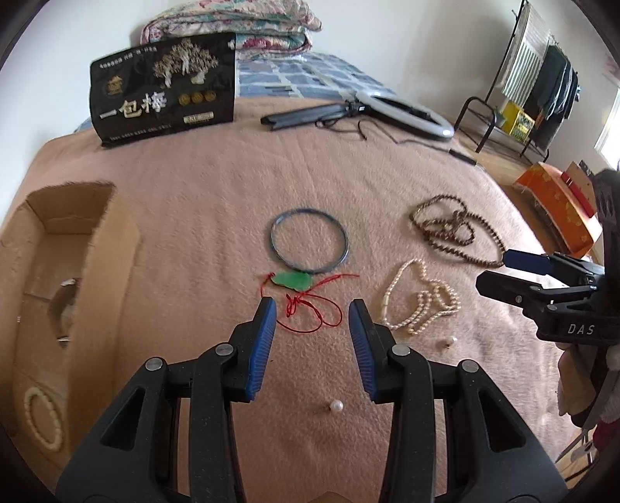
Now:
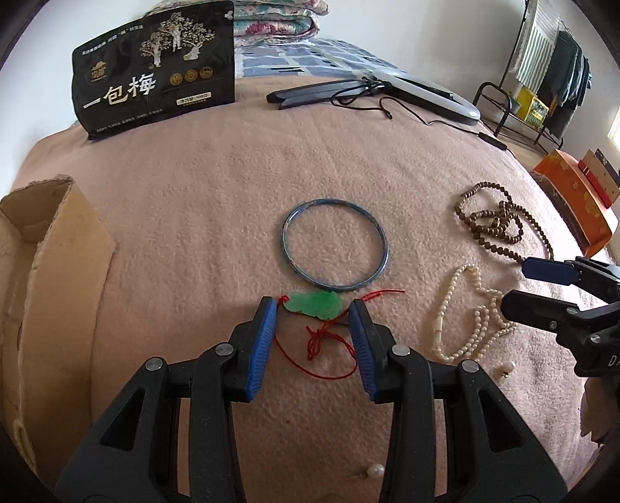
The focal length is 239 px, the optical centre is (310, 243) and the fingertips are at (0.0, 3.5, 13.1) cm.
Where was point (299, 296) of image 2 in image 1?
[282, 274]
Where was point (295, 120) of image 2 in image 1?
[284, 141]
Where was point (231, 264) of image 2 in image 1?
[234, 252]
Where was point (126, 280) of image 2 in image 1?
[152, 264]
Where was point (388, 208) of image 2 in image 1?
[351, 216]
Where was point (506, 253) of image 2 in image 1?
[453, 252]
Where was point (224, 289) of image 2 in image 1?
[229, 269]
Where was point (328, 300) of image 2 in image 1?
[302, 278]
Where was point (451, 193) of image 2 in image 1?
[408, 204]
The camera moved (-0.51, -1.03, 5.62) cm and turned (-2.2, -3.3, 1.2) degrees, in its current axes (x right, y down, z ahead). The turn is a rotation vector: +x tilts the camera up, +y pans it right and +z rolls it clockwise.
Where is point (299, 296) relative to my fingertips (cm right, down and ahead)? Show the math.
Match in image 1: (282, 274)
Lens distortion: small
Without the rotation = (282, 274) rotated by (2.2, 3.3, -1.2) degrees = (297, 265)
Shift in y = 265 - 296 = -31 px
Pixels from centre = 265 - 243 = 22 px
Depth = (focal length * move down - pixels from centre * move ahead) / shift = (239 * (-1.03) - 22 * 5.62) / (-31) = (-246.17 - 123.64) / (-31) = -369.81 / (-31) = 11.9 cm
Right of the camera = (x - centre x) * depth / focal length = (299 - 310) * 11.9 / 239 = -0.5 cm
Down from the camera = (y - centre y) * depth / focal length = (296 - 243) * 11.9 / 239 = 2.6 cm
Offset = (right, down, depth) - fingertips = (-0.5, 2.6, 11.9) - (0.0, 3.5, 13.1) = (-0.5, -0.9, -1.2) cm
Between the fingers? maybe
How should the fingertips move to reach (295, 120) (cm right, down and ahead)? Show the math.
Match in image 1: (284, 141)
Lens distortion: too large to triangulate
Estimated depth: about 24.0 cm
Right of the camera: about -1.7 cm
Down from the camera: about -13.8 cm
Offset = (right, down, depth) - fingertips = (-1.7, -13.8, 24.0) - (0.0, 3.5, 13.1) = (-1.7, -17.3, 10.9) cm
Between the fingers? no
